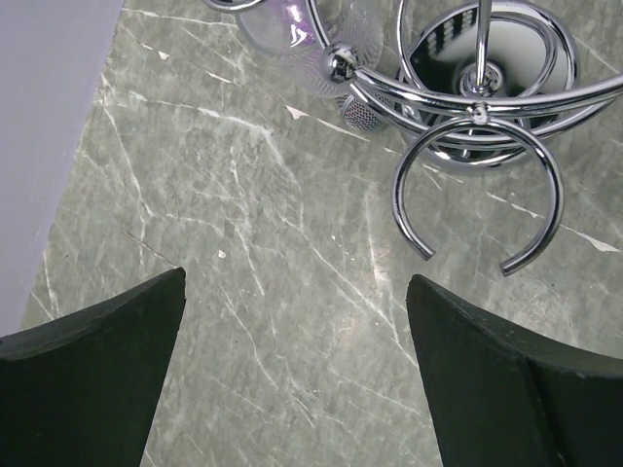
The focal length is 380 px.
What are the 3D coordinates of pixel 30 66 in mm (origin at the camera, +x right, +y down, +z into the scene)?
(-319, -193, 430)

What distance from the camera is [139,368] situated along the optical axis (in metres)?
0.11

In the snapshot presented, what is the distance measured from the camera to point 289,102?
402 millimetres

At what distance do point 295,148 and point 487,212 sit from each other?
0.648ft

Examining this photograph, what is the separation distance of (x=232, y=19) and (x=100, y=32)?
185 mm

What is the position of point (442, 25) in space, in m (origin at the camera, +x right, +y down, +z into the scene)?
(0.115, -0.183, 0.328)

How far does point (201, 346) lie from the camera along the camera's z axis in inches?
17.80

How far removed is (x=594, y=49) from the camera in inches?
12.00

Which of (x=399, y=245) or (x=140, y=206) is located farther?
(x=140, y=206)

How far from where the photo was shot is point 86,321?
9.2 cm

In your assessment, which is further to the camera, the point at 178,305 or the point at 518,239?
the point at 518,239

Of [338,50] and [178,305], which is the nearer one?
[338,50]

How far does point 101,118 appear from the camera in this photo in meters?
0.50

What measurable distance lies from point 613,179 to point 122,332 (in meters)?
0.36

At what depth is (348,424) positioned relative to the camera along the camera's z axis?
39.0cm

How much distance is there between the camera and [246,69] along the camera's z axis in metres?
0.42

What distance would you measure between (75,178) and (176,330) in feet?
1.57
